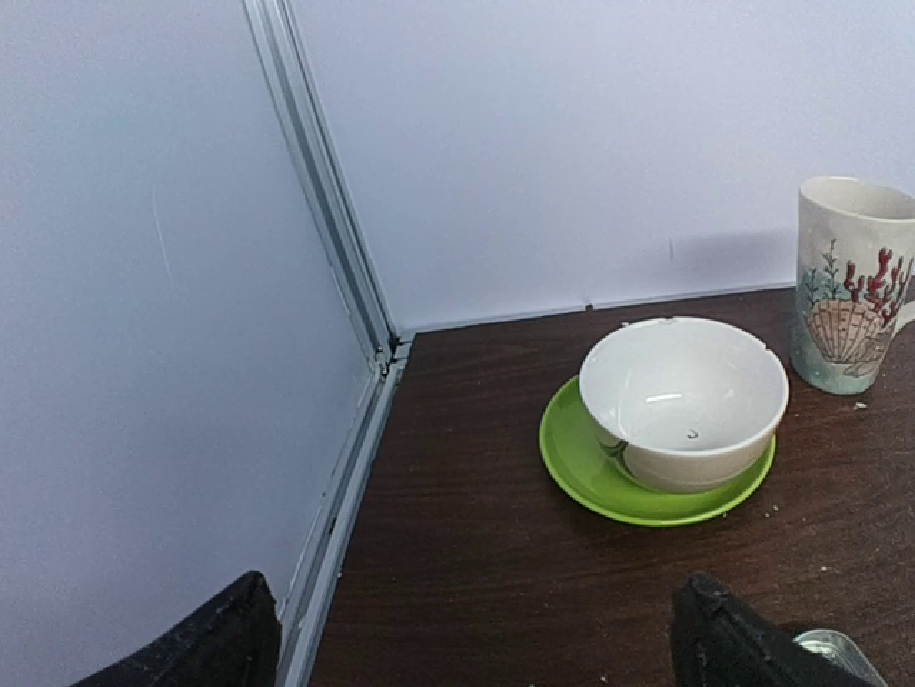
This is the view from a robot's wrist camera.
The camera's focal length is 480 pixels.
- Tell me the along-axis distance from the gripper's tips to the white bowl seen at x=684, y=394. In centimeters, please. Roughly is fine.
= 19
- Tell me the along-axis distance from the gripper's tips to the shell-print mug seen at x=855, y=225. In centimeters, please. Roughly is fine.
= 16
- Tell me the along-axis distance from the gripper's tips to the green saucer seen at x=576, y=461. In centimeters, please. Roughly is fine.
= 17
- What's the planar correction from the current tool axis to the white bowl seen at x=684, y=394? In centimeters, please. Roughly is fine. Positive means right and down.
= 14, 5
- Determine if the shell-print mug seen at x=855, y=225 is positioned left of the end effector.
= nope
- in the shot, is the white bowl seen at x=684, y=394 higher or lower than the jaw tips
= higher
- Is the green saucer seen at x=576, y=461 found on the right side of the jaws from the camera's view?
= yep
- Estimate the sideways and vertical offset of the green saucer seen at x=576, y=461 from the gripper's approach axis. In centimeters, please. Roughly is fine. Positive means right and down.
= 6, 9
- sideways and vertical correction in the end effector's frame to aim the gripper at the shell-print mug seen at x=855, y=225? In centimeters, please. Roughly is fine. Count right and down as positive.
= 22, -7
